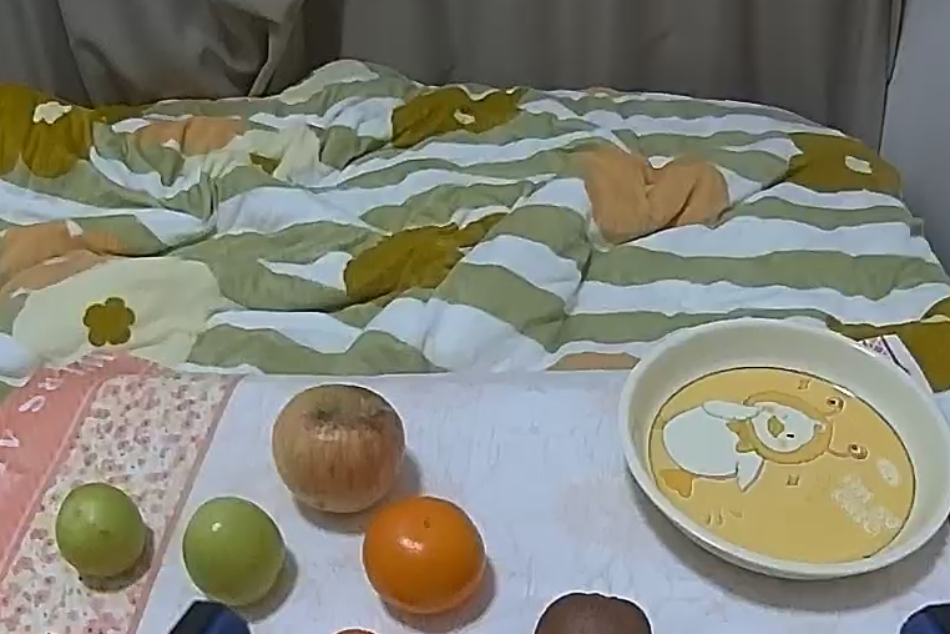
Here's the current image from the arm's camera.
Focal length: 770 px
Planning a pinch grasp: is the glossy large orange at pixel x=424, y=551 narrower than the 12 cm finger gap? Yes
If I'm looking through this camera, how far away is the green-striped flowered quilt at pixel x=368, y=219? It's about 101.5 cm away.
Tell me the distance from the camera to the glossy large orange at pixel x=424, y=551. Its depth is about 34.5 cm.
